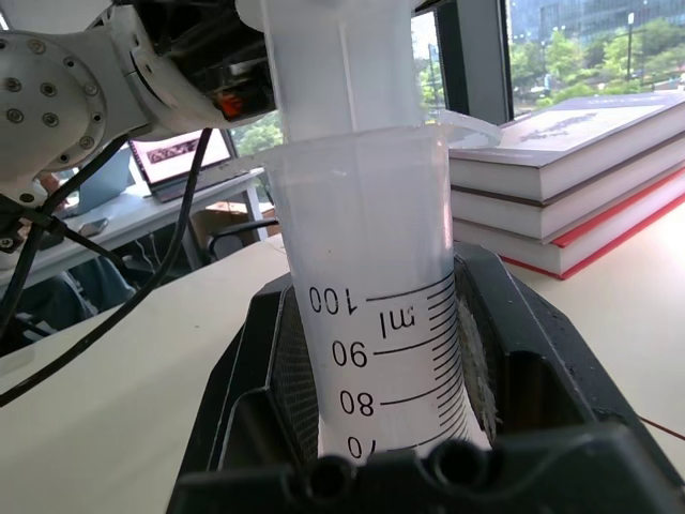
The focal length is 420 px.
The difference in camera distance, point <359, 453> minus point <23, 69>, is -3 in.
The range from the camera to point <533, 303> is 3 in.
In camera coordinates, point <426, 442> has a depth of 3 in.
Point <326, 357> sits 3 in from the camera.
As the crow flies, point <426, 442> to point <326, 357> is 1 in.
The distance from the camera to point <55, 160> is 7 in.
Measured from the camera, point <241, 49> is 5 in away.
